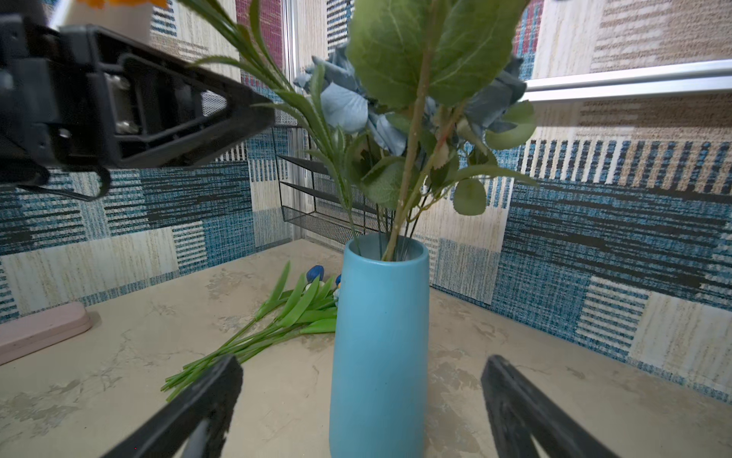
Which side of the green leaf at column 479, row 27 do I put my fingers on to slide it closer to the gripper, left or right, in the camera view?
Right.

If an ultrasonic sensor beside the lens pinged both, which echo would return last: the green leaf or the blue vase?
The blue vase.

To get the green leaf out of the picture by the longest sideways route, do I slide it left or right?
Left.

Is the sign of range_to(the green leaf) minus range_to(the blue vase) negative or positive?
Negative.

